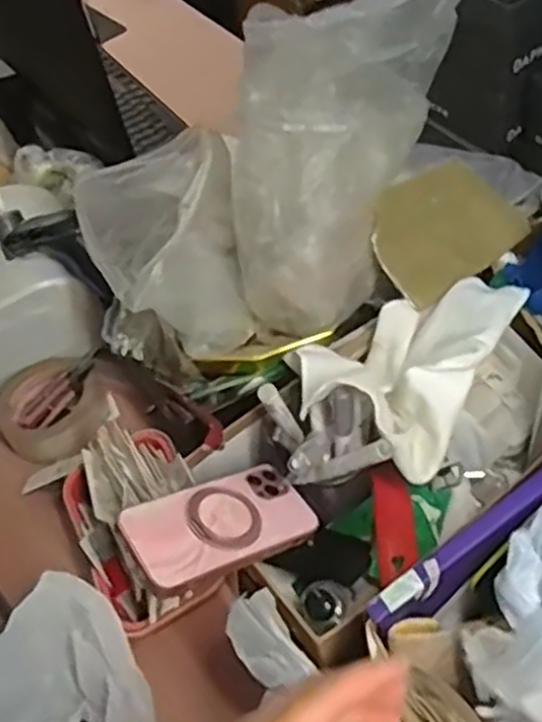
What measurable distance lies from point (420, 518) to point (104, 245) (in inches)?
13.76

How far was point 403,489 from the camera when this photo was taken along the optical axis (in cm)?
64.2

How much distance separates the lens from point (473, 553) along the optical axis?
0.514m

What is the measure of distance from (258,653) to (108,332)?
29.7 centimetres

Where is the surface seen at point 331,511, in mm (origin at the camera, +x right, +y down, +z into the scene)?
(53, 129, 662)

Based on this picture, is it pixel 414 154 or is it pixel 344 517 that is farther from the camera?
pixel 414 154

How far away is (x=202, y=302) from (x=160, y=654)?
0.981 feet

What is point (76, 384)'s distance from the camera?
78.4 centimetres

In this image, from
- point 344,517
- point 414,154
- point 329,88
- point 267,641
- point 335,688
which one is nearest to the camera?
point 335,688

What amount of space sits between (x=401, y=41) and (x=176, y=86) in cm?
87.2

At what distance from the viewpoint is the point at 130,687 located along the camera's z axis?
575mm

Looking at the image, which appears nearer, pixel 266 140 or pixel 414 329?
pixel 266 140

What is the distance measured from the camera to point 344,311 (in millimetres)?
684

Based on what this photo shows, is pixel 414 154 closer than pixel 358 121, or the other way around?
pixel 358 121

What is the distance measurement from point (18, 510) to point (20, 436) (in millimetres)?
72

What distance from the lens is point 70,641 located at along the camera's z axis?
0.593 m

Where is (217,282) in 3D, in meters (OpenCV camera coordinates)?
(-0.049, -0.074, 0.698)

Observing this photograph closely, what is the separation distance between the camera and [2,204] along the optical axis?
0.810 meters

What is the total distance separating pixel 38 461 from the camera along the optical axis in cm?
76.4

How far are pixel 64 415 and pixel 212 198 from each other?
0.264m

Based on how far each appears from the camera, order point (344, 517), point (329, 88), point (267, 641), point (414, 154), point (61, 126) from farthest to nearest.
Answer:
point (61, 126), point (414, 154), point (344, 517), point (329, 88), point (267, 641)

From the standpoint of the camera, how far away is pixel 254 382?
0.637 m

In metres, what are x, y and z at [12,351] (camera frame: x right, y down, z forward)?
(-0.260, -0.011, 0.781)
